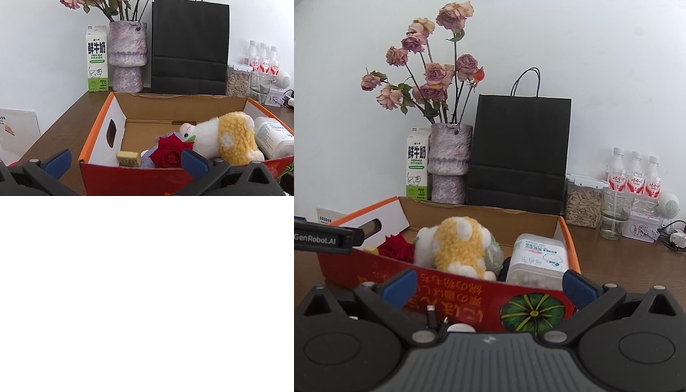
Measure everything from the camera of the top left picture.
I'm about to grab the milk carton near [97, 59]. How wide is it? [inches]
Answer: around 2.8 inches
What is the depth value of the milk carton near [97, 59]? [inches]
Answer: around 22.6 inches
